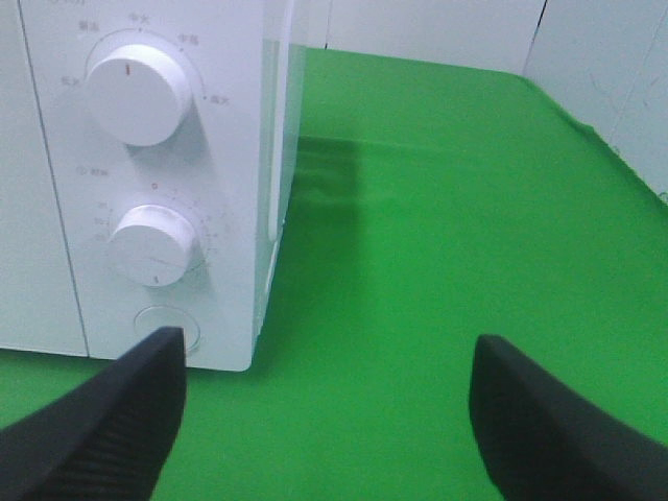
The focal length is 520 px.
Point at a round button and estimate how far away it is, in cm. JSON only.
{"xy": [138, 89], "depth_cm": 20.2}
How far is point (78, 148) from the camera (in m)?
0.233
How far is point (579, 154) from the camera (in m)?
0.713
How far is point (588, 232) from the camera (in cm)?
53.5
